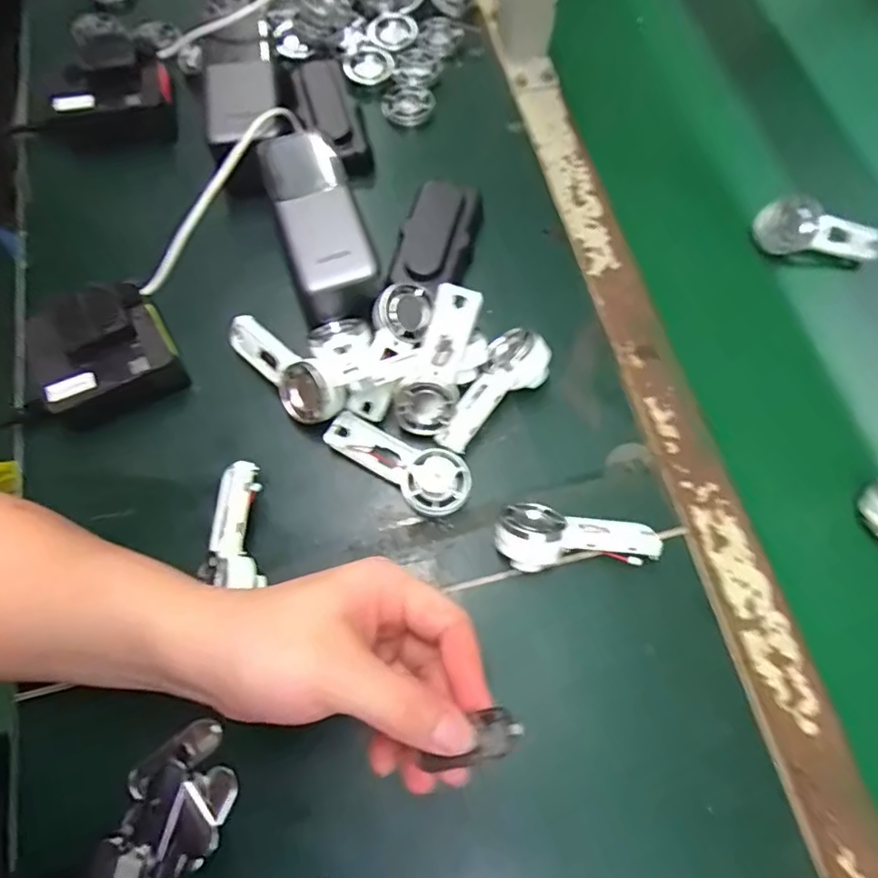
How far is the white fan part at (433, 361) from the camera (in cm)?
33.2
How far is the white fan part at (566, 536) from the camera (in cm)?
32.3
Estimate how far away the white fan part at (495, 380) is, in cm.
35.0
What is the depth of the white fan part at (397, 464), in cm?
34.5
